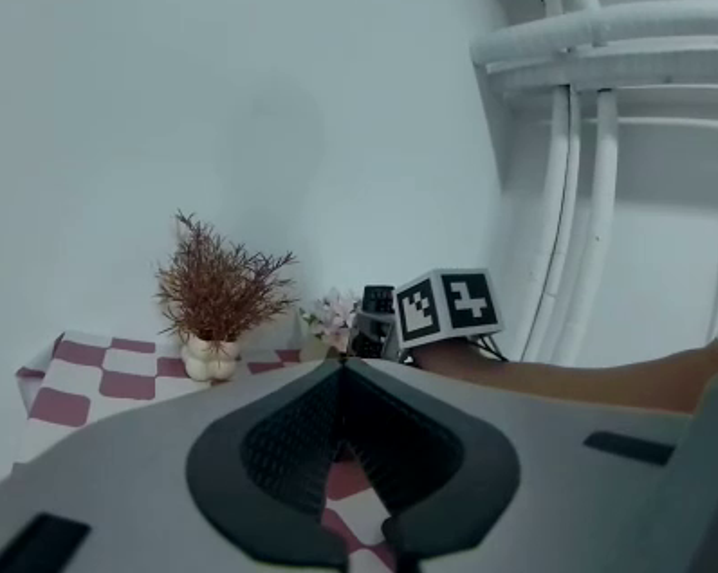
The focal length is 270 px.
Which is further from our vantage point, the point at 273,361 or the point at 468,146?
the point at 468,146

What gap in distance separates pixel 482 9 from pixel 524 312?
56.19 inches

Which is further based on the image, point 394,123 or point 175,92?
point 394,123

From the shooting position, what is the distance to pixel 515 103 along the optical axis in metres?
1.153

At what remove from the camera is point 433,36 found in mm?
702

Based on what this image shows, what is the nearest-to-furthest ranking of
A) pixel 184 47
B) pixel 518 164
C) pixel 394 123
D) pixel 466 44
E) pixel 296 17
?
pixel 184 47 → pixel 296 17 → pixel 394 123 → pixel 466 44 → pixel 518 164

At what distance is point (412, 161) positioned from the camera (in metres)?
0.789

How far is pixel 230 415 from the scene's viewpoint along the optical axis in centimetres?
7.1

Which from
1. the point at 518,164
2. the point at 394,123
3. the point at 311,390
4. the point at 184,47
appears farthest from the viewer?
the point at 518,164

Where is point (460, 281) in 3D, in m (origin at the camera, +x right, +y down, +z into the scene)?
(0.097, -0.002, 0.255)

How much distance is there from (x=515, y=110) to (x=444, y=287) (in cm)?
157.0

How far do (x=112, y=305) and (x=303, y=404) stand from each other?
1.769 feet

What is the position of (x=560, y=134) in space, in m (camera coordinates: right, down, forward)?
(0.867, -0.598, 0.893)

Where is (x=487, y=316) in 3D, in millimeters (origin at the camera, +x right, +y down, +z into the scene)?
(121, 31, 250)

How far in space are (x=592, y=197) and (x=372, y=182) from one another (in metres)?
0.848

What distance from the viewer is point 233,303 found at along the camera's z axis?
1.469 feet

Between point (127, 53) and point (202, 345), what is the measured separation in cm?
53.9

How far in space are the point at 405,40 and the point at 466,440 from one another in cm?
98.3

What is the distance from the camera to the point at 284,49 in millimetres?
437

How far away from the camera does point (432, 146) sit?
0.833 metres

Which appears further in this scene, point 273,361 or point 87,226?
point 273,361

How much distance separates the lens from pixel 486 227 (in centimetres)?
123.3

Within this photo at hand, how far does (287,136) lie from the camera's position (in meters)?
0.518
